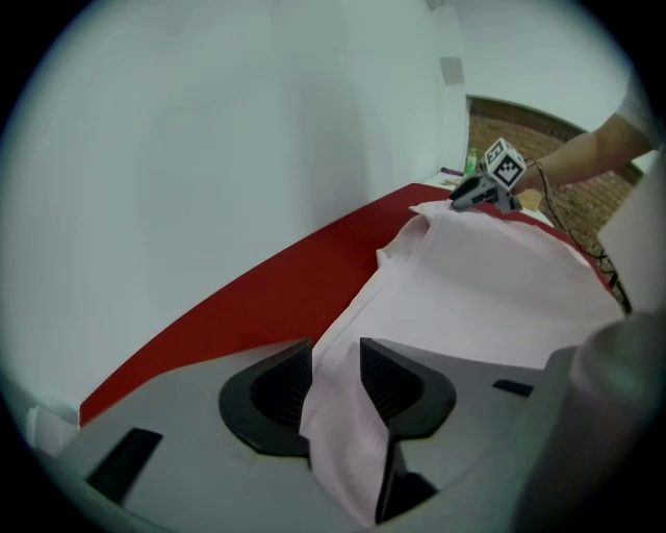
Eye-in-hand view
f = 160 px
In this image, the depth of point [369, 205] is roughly 408mm.
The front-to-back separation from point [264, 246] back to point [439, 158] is 590mm.
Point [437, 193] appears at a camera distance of 488mm.
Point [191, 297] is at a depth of 178mm.
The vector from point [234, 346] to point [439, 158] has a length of 1334mm.
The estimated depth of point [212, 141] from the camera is 132mm.
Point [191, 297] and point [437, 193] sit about 723mm from each other.
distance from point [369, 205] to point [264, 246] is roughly 295mm
